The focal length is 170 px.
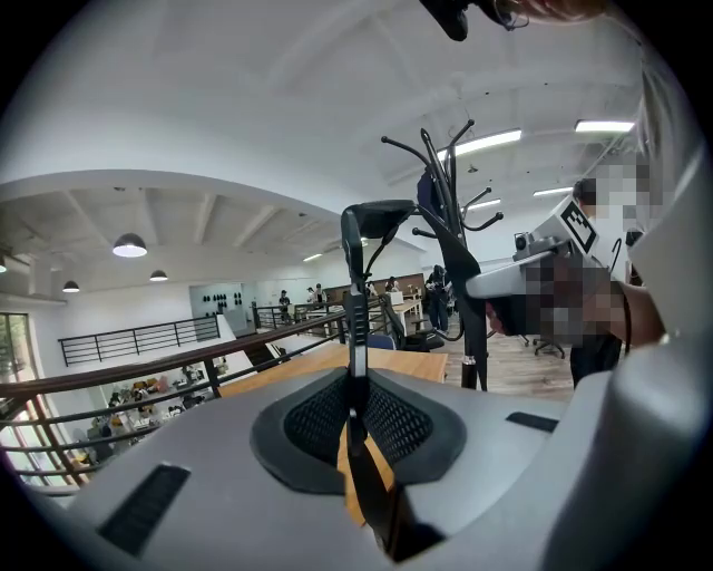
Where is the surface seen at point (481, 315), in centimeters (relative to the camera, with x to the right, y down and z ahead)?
(14.1, 3.3, 15.8)

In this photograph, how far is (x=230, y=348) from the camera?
94.1 centimetres

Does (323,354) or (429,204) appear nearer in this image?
(429,204)

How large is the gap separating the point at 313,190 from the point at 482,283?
1.956 meters

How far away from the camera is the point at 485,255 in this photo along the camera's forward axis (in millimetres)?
4014

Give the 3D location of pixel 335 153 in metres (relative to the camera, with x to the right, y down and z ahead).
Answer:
(-0.283, -2.047, 2.202)

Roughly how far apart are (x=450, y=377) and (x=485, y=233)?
13.984 ft

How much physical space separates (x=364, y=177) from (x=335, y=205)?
1388 mm

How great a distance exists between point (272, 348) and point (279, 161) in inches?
213.96

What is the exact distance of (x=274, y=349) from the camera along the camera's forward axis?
5.110m

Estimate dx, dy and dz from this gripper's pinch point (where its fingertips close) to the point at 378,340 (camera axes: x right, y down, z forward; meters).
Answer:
(0.192, 0.409, 1.246)

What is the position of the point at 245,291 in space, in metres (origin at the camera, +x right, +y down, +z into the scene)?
(-4.114, 0.236, 5.733)

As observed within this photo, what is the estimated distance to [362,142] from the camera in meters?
2.237

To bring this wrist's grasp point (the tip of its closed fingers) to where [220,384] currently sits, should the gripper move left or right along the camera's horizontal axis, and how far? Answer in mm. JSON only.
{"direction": "left", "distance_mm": 874}

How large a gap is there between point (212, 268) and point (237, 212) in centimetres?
229.4

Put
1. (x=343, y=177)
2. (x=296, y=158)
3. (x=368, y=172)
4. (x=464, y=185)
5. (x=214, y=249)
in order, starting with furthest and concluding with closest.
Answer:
(x=214, y=249)
(x=464, y=185)
(x=368, y=172)
(x=343, y=177)
(x=296, y=158)

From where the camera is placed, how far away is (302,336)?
14.490ft

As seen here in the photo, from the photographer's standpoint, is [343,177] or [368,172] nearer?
[343,177]

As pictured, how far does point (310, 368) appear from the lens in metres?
1.038

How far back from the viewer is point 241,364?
11.325 feet

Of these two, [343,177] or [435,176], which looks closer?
[435,176]

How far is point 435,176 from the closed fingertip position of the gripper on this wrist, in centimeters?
56.2

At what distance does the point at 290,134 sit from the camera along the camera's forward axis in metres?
1.543

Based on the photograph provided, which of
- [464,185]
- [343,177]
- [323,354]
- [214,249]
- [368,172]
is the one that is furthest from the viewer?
[214,249]

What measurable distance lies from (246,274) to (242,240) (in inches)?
48.62

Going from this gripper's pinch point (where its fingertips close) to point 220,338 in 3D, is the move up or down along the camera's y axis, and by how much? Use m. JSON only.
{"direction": "down", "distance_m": 1.690}

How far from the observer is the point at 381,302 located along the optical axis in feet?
7.040
